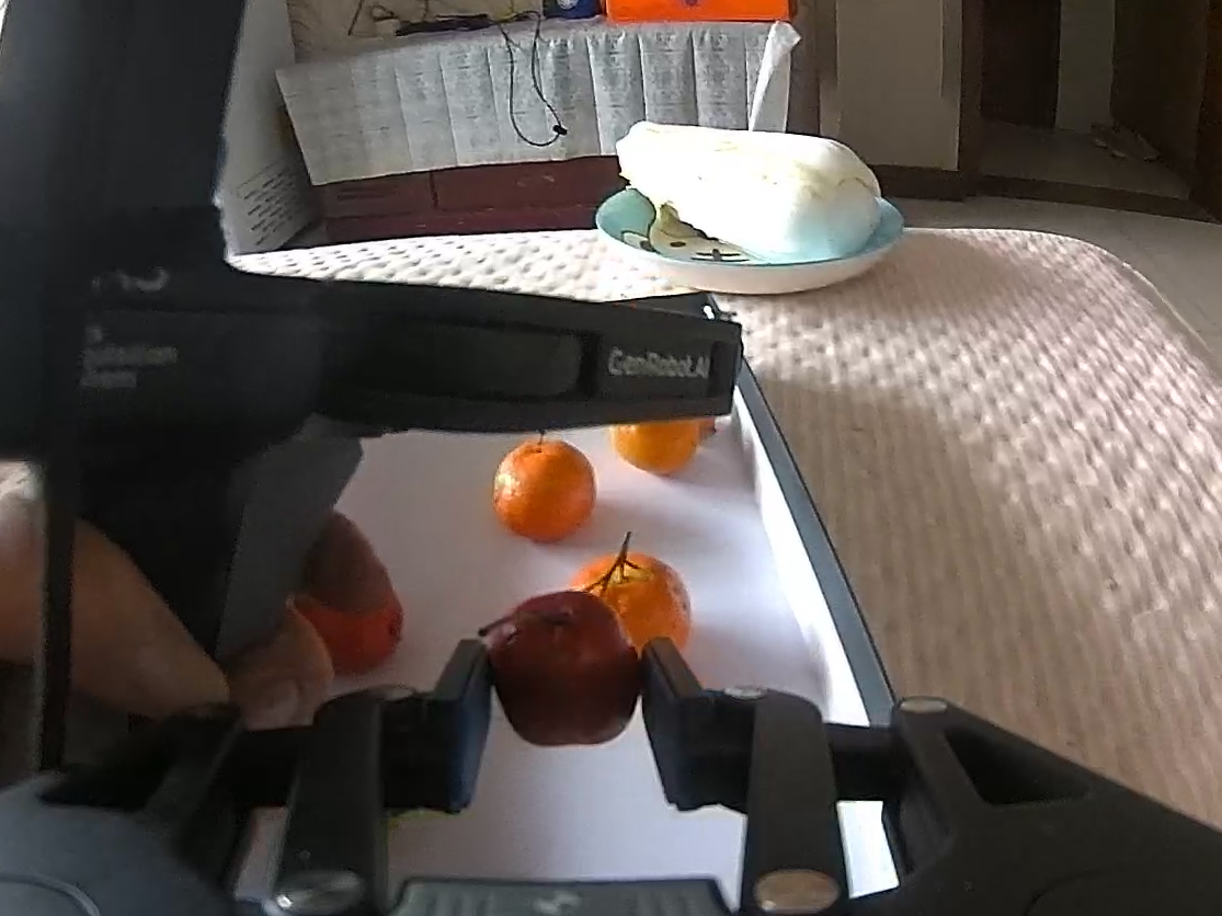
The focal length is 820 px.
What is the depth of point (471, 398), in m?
0.11
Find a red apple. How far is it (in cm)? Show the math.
Position in the image: (562, 657)
Edges: (549, 594), (581, 743)
Size in pixels = √((581 - 549)² + (743 - 594)²) = 152 px
True size ≈ 2.5 cm
Distance = focal length × true size / size in pixels = 820 × 2.5 / 152 = 13.5 cm
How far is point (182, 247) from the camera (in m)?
0.09
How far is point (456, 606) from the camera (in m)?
0.28
